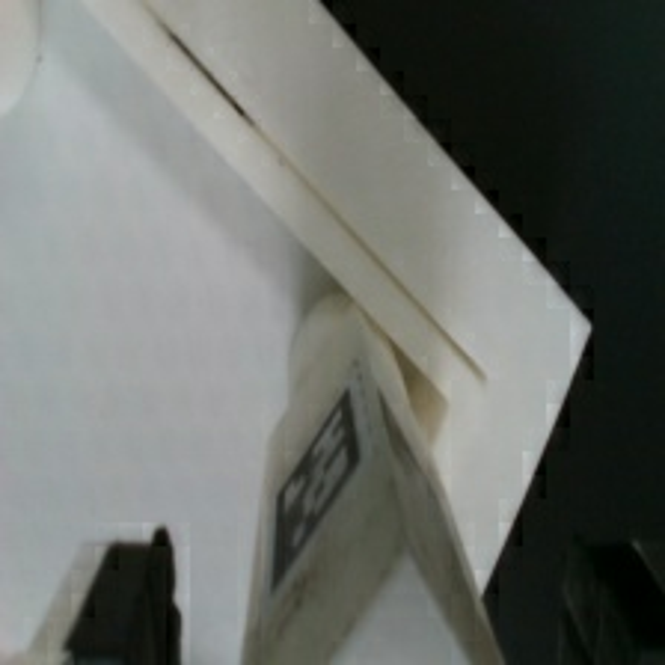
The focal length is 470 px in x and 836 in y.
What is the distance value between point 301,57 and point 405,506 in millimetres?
66

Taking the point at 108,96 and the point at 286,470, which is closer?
the point at 286,470

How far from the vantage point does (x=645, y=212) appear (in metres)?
0.15

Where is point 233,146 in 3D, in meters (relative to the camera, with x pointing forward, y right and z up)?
(0.108, -0.024, 0.023)

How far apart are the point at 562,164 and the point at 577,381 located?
4.1 centimetres

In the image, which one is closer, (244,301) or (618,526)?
(244,301)

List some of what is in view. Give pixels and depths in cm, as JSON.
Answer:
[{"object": "leg", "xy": [342, 491], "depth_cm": 7.6}]

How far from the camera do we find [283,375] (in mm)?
145

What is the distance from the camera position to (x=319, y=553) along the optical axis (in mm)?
72

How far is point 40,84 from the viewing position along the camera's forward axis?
128 millimetres

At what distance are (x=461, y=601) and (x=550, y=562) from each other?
11.3 centimetres

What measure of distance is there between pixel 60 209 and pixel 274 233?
0.06 metres

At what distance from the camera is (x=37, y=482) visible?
14.5 centimetres

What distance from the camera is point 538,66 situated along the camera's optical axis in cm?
13.7

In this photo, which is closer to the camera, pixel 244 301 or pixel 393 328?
pixel 393 328

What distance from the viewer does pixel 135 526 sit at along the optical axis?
0.492ft

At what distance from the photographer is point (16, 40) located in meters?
0.12

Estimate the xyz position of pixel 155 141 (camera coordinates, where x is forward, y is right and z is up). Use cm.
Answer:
(13.2, -5.1, 2.9)
